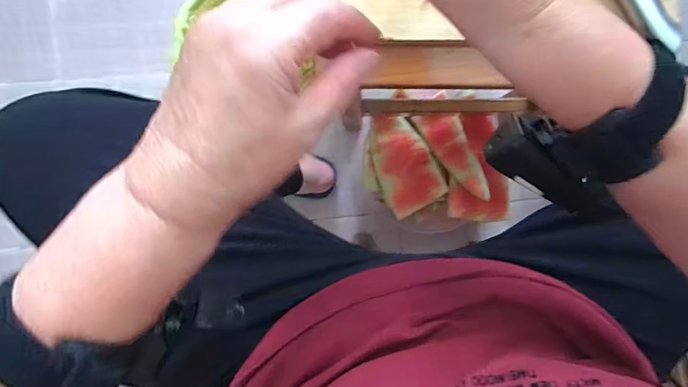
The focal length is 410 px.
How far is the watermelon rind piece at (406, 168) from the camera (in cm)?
71.5
